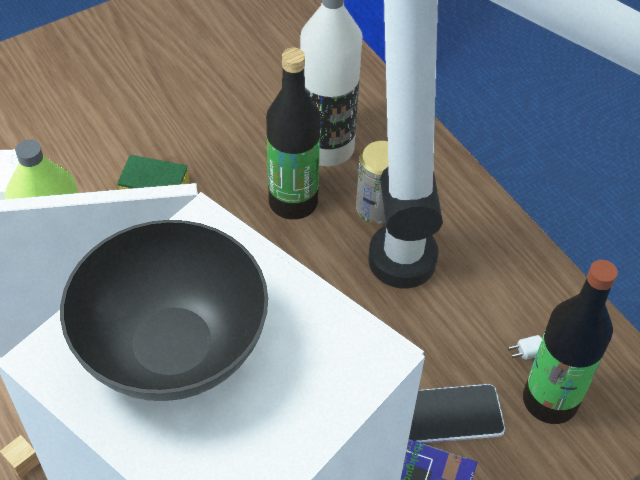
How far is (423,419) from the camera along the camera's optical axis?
4.553 feet

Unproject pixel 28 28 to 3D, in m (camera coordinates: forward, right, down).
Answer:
(2.727, -0.756, -0.548)

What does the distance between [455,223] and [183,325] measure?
78.4 centimetres

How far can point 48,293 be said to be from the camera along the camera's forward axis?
1.072 metres

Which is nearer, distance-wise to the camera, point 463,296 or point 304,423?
point 304,423

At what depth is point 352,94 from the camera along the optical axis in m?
1.551

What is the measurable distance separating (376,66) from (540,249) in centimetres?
44.8

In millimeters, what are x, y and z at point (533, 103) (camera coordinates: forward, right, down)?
(2604, 528, -338)

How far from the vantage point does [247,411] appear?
0.844 m

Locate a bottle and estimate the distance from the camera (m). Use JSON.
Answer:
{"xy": [293, 143], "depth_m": 1.455}

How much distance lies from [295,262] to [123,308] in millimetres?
155

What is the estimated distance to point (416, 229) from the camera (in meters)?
1.419

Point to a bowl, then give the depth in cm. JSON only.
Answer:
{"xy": [164, 309], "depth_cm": 89.5}

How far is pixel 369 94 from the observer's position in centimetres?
175.4

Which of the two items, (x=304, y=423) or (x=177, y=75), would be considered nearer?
(x=304, y=423)

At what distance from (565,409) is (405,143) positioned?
0.406m

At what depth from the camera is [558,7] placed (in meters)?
1.097

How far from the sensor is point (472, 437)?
4.512 ft

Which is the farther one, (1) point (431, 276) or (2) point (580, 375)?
(1) point (431, 276)
